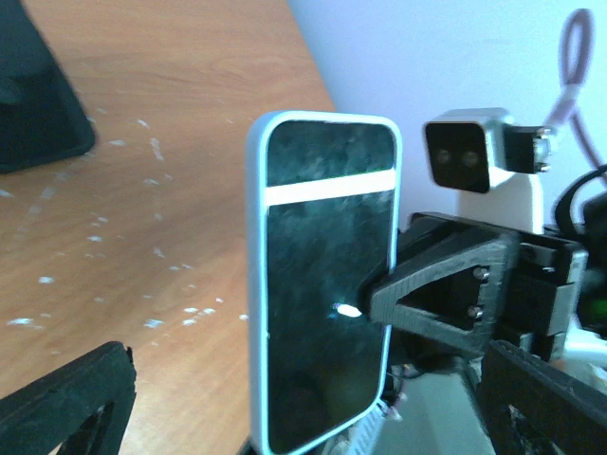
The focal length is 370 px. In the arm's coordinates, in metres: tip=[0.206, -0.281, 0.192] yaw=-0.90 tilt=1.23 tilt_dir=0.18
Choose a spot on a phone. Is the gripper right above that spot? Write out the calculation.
Phone: pixel (323, 170)
Spot straight below the gripper: (21, 408)
Offset right in the image ≈ 0.014 m
Offset up in the image ≈ 0.074 m
Image right, in the arm's axes = (cos(yaw), sin(yaw)) = (cos(-0.90), sin(-0.90)) = (0.622, -0.783)
Image up, in the arm's axes = (-sin(yaw), cos(yaw)) = (0.783, 0.622)
Move = offset right × image right + offset up × image up = 0.014 × (0.622, -0.783) + 0.074 × (0.783, 0.622) = (0.067, 0.035) m
New position = tip + move = (0.206, -0.281) + (0.067, 0.035) = (0.273, -0.246) m
Distance to move = √(0.067² + 0.035²) = 0.076 m
Lined up (within 0.02 m)? 0.076 ≥ 0.02, so no
